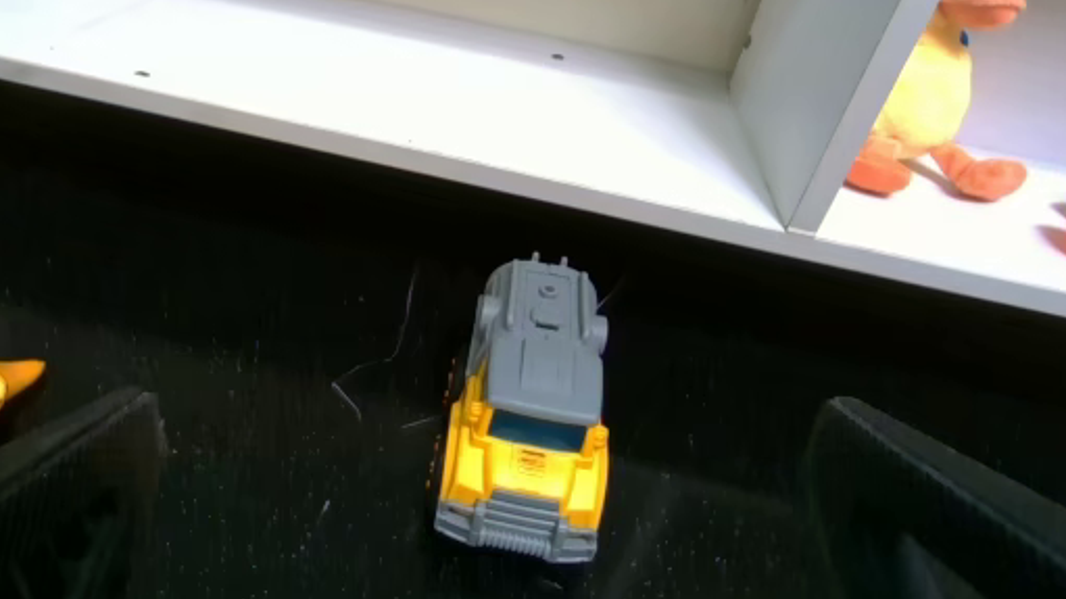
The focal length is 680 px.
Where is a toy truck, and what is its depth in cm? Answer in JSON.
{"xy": [526, 439], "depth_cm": 22.6}
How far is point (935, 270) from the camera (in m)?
0.280
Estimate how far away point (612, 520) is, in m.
0.269
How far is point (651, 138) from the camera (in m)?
0.343
